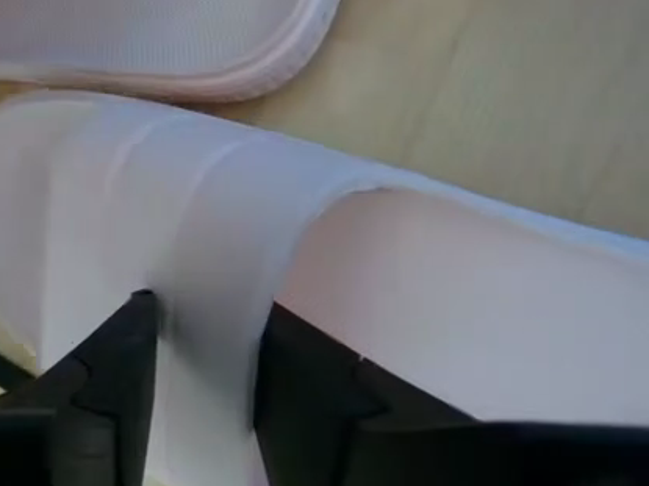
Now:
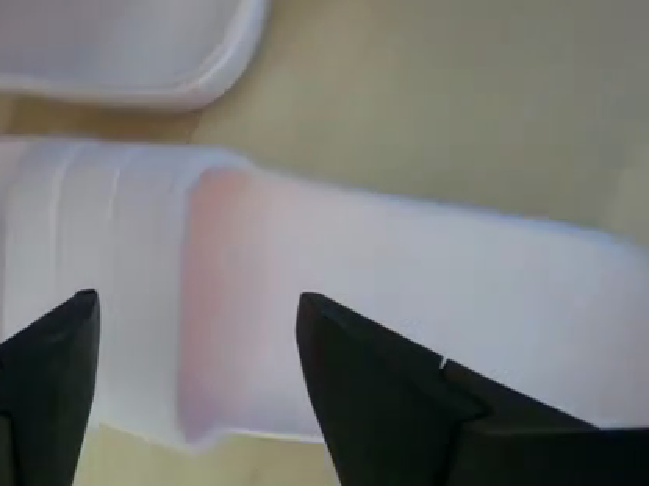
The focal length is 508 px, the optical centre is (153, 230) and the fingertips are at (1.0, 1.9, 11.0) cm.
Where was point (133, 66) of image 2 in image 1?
[181, 45]
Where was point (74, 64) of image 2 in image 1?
[108, 45]
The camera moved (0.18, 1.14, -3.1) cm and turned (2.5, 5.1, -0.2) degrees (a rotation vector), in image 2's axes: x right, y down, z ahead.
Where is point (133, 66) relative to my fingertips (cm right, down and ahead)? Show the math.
In image 1: (181, 45)
Lens distortion: small
Without the rotation = (181, 45) rotated by (-2.5, -5.1, 0.2) degrees = (136, 70)
Disparity in y = 70 − 66 = 4 px, too small to triangulate
Estimated depth ≈ 18.0 cm
Right of the camera = (x − centre x) × depth / focal length = (133 − 153) × 18.0 / 508 = -0.7 cm
Down from the camera = (y − centre y) × depth / focal length = (66 − 230) × 18.0 / 508 = -5.8 cm
From the fingertips = (right, down, depth) − fingertips = (-0.7, -5.8, 18.0) − (1.0, 1.9, 11.0) = (-1.7, -7.7, 7.0) cm
Would closing now pinch that exact spot? no
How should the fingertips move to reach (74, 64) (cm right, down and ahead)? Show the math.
In image 1: (108, 45)
Lens distortion: small
Without the rotation = (108, 45) rotated by (-2.5, -5.1, 0.2) degrees = (64, 67)
Disparity in x = 64 − 74 = -10 px
Pixels from centre = 64 − 153 = -89 px
Depth = (focal length × move right − pixels from centre × move ahead) / disparity = (508 × 0.18 − (-89) × (-3.1)) / (-10) = (91.44 − 275.9) / (-10) = -184.46 / (-10) = 18.4 cm
Right of the camera = (x − centre x) × depth / focal length = (74 − 153) × 18.4 / 508 = -2.9 cm
Down from the camera = (y − centre y) × depth / focal length = (64 − 230) × 18.4 / 508 = -6.0 cm
From the fingertips = (right, down, depth) − fingertips = (-2.9, -6.0, 18.4) − (1.0, 1.9, 11.0) = (-3.9, -7.9, 7.4) cm
Would closing now pinch that exact spot? no
